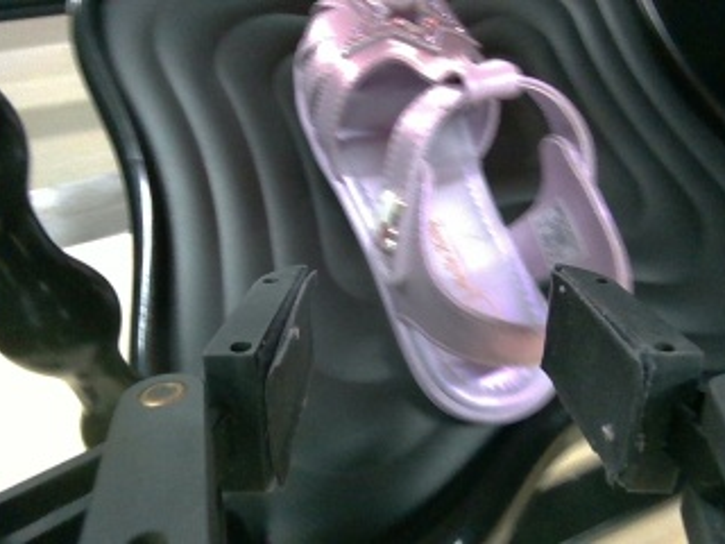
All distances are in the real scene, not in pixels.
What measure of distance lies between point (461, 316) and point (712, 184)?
0.170 m

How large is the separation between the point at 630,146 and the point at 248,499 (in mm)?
221

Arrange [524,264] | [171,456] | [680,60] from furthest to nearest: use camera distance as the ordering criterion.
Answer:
[680,60] > [524,264] > [171,456]

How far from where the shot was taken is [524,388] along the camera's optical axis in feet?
0.505

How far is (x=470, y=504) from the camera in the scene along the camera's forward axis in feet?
0.459

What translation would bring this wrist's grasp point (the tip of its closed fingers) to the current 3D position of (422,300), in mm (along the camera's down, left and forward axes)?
(0, -2, 24)

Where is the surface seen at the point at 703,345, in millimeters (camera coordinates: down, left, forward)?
(29, -134, 186)

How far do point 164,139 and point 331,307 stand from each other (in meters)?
0.098

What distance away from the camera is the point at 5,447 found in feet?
0.947

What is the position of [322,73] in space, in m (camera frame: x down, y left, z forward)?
(-0.074, 0.015, 0.183)

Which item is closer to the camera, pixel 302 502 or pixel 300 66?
pixel 302 502

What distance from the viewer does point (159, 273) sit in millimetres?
174

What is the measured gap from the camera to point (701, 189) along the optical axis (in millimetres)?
218

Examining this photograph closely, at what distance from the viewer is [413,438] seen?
0.516ft

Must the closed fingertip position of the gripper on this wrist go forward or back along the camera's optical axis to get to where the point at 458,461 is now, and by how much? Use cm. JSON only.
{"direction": "forward", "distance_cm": 3.7}

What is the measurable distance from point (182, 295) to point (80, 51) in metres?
0.121

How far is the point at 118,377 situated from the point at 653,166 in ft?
0.780

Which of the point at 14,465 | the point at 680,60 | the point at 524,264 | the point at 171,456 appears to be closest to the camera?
the point at 171,456

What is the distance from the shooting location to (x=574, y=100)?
237 millimetres

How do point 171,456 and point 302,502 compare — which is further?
point 302,502

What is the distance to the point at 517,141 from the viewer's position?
0.706ft

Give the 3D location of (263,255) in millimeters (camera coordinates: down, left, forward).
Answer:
(-6, 36, 185)

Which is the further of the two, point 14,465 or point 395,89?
point 14,465

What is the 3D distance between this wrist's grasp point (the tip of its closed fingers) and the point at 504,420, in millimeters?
61

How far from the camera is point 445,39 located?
0.176m

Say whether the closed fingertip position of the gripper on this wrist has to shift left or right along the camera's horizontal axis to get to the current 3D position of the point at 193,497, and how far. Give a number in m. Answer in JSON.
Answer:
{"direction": "left", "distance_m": 0.031}

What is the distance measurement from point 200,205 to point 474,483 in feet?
0.451
